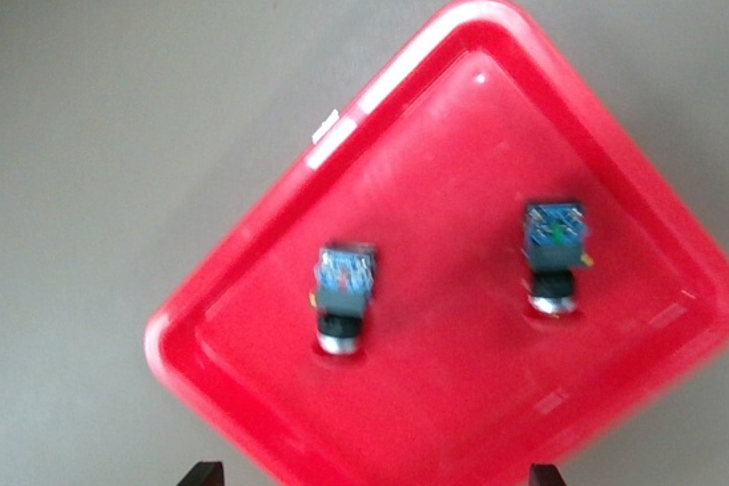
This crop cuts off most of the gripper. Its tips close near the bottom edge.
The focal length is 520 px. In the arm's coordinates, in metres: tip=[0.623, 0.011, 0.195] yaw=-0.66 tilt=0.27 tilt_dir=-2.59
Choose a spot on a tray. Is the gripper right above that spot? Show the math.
Tray: at (446, 434)
Going straight down, the gripper lands at: (423, 274)
Gap right in the picture ≈ 0.016 m
Gap up in the picture ≈ -0.125 m
Picture right, in the arm's axes = (cos(yaw), sin(yaw)) = (cos(-0.66), sin(-0.66)) = (0.790, -0.613)
Picture up, in the arm's axes = (-sin(yaw), cos(yaw)) = (0.613, 0.790)
Move = gap right × picture right + gap up × picture up = 0.016 × (0.790, -0.613) + (-0.125) × (0.613, 0.790) = (-0.064, -0.109) m
Goal = tip + move = (0.623, 0.011) + (-0.064, -0.109) = (0.559, -0.098) m
Distance to move = √((-0.064)² + (-0.109)²) = 0.126 m
Lined up (within 0.02 m)? 0.126 ≥ 0.02, so no
